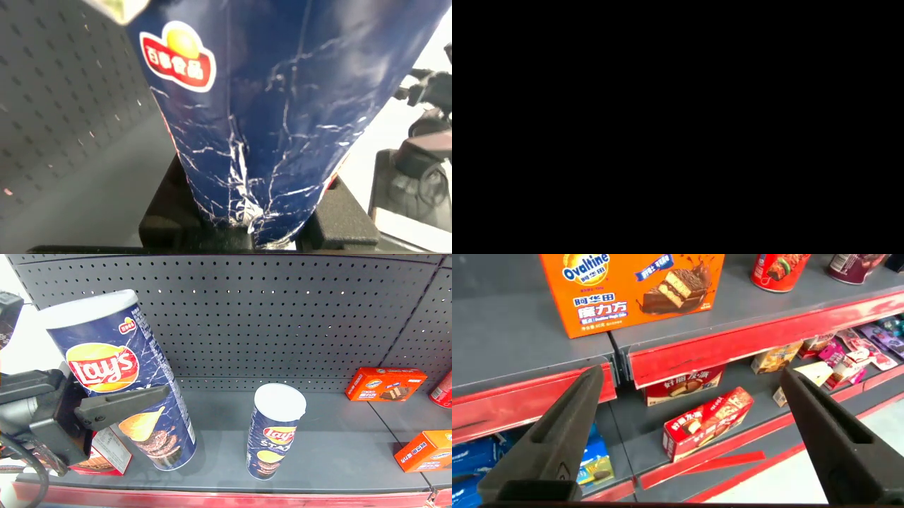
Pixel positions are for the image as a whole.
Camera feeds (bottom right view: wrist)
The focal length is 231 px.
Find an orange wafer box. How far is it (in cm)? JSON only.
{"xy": [631, 289], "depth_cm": 23.1}
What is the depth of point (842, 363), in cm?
79.1
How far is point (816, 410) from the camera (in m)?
0.093
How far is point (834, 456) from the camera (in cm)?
8.2
